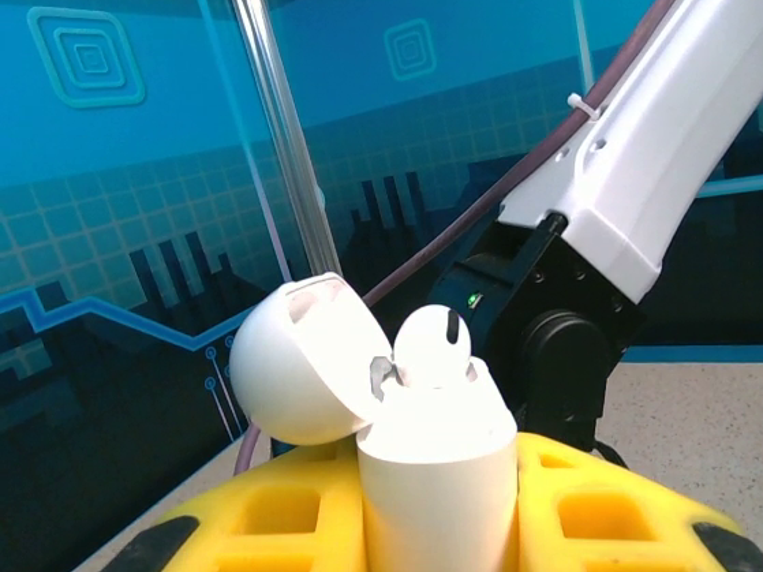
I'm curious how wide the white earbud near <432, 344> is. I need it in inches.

0.4 inches

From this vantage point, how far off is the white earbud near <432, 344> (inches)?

2.9 inches

